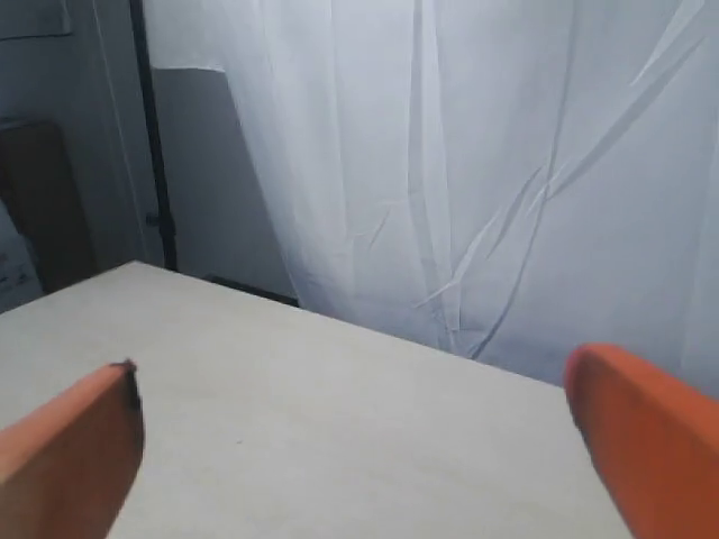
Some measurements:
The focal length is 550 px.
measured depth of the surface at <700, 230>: 510 millimeters.
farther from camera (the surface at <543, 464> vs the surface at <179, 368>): The surface at <179, 368>.
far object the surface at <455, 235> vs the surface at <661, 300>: The surface at <455, 235>.
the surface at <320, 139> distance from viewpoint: 741 millimeters.
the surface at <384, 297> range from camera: 761 millimeters.
